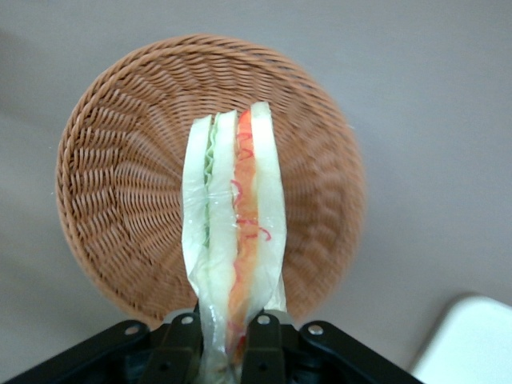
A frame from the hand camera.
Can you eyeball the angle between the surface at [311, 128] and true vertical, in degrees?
29 degrees.
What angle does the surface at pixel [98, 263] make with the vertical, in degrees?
33 degrees.
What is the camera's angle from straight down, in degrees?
12 degrees.
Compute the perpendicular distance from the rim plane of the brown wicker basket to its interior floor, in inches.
1.9 inches.
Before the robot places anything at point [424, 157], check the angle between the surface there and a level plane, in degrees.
0 degrees.
